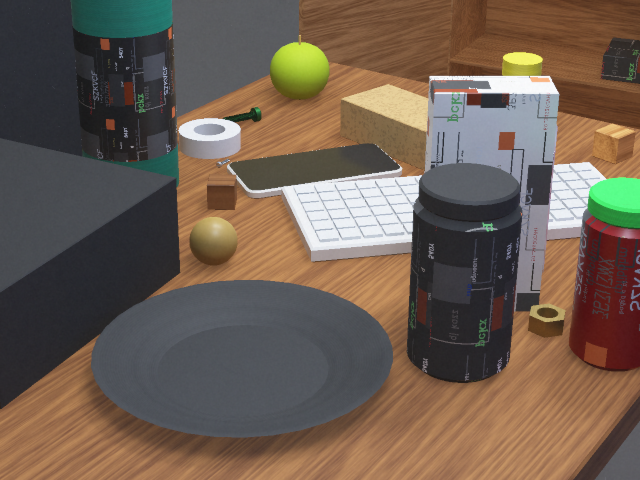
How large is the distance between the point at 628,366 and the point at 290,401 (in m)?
0.243

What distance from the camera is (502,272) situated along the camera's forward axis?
873mm

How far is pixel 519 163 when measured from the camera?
94.6 cm

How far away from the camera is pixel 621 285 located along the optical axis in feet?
2.915

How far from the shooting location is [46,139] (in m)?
1.661

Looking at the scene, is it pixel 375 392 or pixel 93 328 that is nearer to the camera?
pixel 375 392

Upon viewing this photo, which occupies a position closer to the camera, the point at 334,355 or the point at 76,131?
the point at 334,355

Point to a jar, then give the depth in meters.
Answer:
(463, 271), 0.864 meters

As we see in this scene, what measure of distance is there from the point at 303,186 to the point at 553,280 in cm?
25.1

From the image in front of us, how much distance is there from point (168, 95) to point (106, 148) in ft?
0.239

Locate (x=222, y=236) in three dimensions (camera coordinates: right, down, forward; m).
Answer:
(-0.079, -0.003, 1.045)

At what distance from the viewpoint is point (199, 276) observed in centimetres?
104.9

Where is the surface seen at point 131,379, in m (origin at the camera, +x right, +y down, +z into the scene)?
(-0.130, 0.096, 0.889)

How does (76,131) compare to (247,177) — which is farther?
(76,131)

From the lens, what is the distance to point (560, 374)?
3.023ft

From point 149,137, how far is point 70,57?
55.1cm

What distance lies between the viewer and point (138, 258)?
3.249 feet

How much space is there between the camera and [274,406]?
2.867 ft
